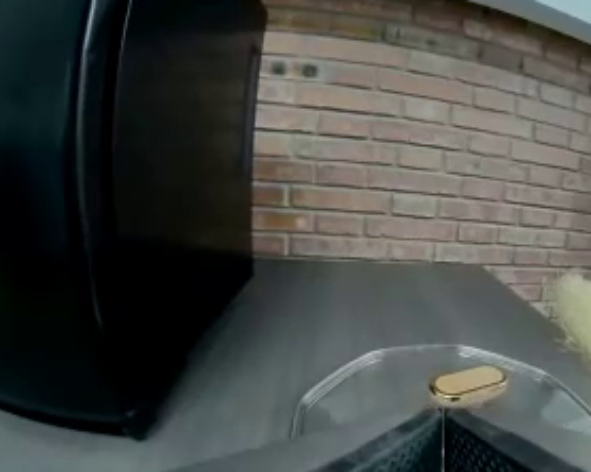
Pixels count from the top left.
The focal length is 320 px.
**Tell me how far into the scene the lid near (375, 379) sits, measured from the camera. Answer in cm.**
Roughly 34.0 centimeters

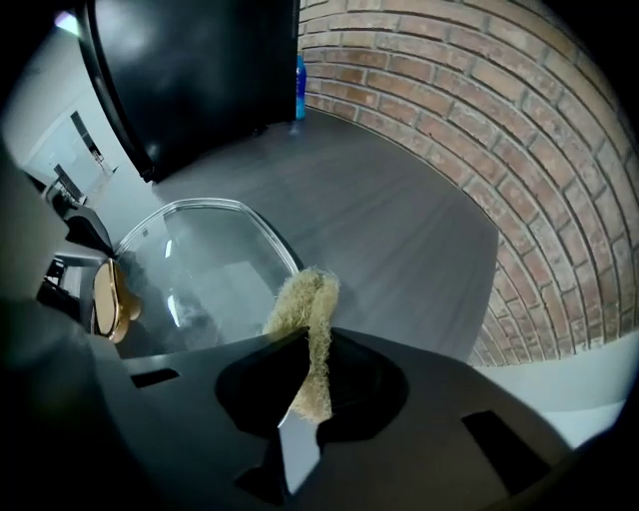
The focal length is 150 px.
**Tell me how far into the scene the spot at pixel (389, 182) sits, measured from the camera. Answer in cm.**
Roughly 23.8 centimeters

